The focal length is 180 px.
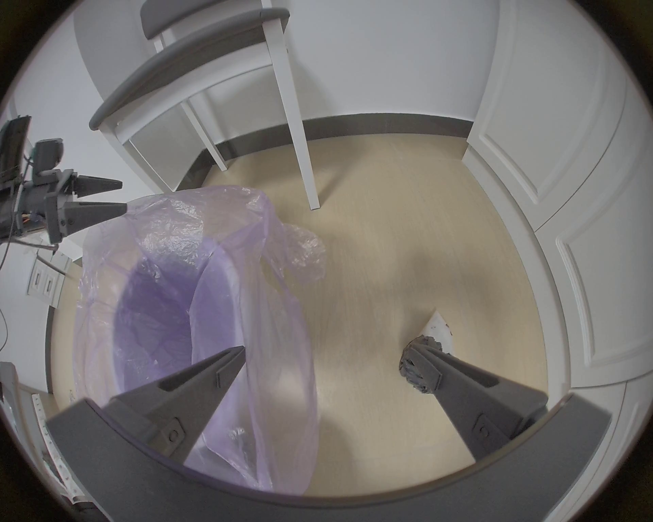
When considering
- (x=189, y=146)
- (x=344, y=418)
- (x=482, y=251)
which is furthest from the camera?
(x=189, y=146)

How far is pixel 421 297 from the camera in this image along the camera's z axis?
1.125 feet

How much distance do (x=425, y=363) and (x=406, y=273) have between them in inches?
12.65

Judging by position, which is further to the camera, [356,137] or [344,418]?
[356,137]

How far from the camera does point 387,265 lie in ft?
1.26

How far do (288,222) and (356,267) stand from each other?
0.22 meters

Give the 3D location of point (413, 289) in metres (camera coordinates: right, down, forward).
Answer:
(0.189, 0.059, 0.353)

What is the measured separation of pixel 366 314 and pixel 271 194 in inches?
17.65

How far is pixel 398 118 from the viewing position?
1.881ft

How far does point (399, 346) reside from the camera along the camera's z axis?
0.31m

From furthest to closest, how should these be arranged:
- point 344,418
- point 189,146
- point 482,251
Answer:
point 189,146 > point 482,251 > point 344,418

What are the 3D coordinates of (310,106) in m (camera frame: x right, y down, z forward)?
(-0.057, -0.582, 0.527)

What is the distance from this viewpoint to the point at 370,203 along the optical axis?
18.31 inches

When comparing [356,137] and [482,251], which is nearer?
[482,251]

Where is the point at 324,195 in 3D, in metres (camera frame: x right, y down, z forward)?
(-0.002, -0.191, 0.495)

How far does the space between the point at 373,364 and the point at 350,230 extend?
30.6cm

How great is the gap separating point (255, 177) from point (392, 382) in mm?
725

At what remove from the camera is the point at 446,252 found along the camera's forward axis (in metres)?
0.38

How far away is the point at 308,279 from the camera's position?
388 millimetres

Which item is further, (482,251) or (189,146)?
(189,146)

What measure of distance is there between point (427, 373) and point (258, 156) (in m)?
0.83

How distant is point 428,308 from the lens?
33.1 cm

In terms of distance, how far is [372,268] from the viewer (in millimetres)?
383
